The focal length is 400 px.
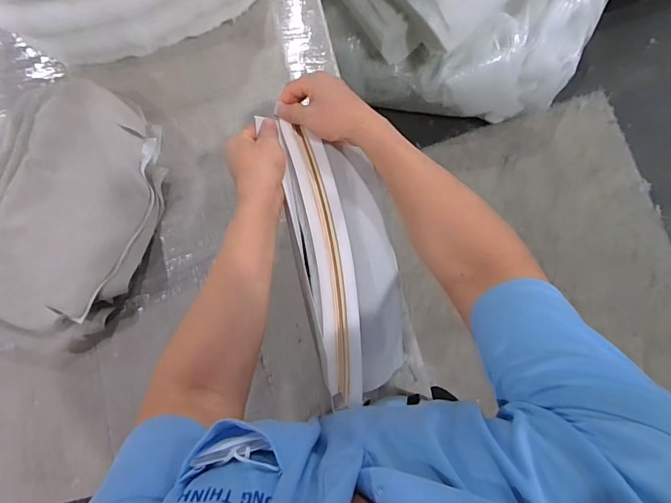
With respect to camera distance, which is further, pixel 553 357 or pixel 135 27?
pixel 135 27

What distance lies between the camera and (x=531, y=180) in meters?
1.478

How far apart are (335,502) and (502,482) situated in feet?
0.333

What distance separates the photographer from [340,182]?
0.539 metres

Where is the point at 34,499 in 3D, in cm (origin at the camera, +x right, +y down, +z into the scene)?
(-52.4, 43.2, 68.9)

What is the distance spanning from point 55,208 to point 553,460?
2.824 feet

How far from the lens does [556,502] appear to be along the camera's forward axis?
22.0cm

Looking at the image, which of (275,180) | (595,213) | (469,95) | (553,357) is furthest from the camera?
(595,213)

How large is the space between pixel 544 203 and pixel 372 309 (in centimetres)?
124.4

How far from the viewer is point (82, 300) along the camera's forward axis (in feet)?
2.271

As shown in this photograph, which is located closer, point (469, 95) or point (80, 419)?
point (80, 419)

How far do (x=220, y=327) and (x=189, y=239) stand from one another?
0.383m

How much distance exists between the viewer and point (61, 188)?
29.43 inches

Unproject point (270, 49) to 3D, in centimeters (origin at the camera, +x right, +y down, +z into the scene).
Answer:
(-12.8, -39.9, 78.1)

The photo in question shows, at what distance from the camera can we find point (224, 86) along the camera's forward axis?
0.779m

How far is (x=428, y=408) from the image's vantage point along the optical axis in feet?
1.101

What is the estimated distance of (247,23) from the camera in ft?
2.574

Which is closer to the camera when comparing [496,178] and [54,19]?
[54,19]

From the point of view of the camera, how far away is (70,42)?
0.701 m

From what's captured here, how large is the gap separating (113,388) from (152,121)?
0.505m

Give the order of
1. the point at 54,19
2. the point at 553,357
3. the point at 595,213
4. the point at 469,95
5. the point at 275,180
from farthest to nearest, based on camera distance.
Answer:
1. the point at 595,213
2. the point at 469,95
3. the point at 54,19
4. the point at 275,180
5. the point at 553,357

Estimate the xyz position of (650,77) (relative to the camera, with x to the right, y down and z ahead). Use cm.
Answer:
(120.4, -66.6, 151.2)

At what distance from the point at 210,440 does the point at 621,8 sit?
2.072 m
